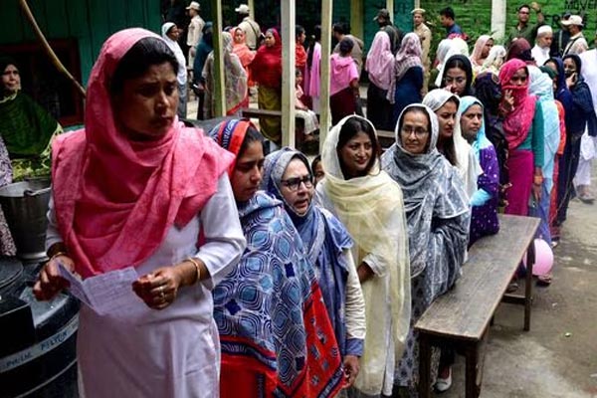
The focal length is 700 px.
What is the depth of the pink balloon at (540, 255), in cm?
555.5
